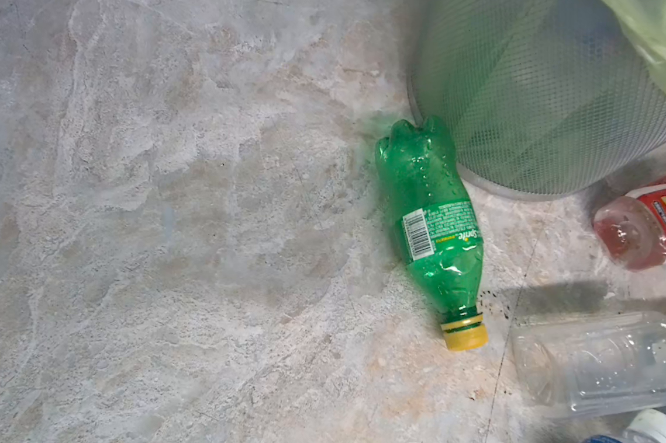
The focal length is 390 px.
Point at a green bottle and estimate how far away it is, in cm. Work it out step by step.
Position in the image: (432, 221)
Endpoints: (402, 120), (470, 348)
Apparent size = √((470 − 402)² + (348 − 120)²) = 238 px
Actual size ≈ 16.1 cm
Distance from the camera = focal length × actual size ÷ apparent size = 390 × 16.1 ÷ 238 = 26.4 cm
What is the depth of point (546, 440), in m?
0.293
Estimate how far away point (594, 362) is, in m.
0.256
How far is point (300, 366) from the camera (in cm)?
28.8
